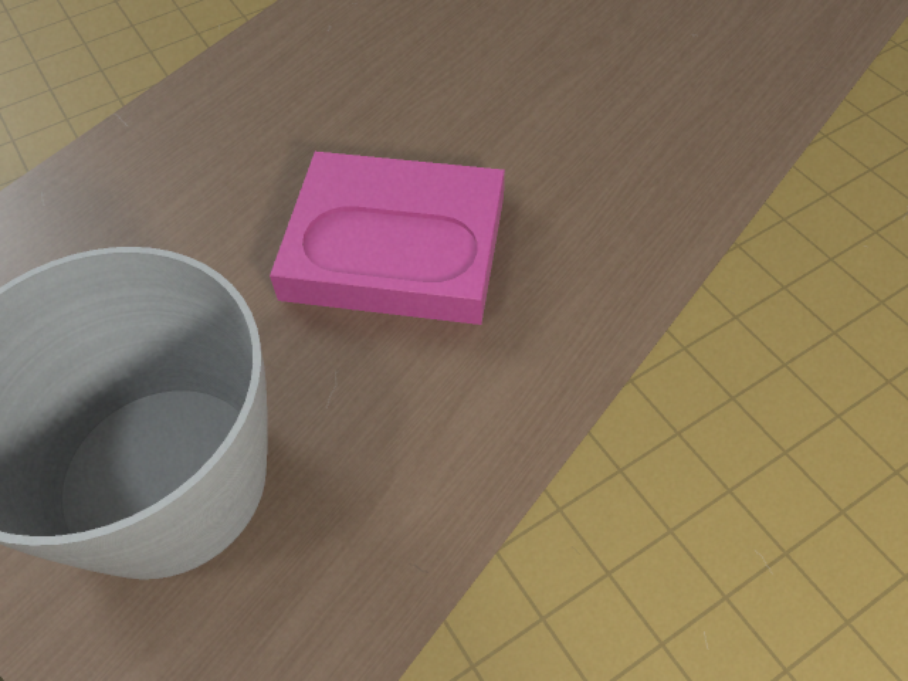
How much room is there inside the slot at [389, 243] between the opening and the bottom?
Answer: approx. 0.003 m
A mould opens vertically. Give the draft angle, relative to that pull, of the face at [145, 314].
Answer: approx. 11 deg
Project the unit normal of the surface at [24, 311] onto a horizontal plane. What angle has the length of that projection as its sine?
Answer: approx. 82 deg
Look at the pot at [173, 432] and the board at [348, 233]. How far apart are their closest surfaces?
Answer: approx. 0.053 m
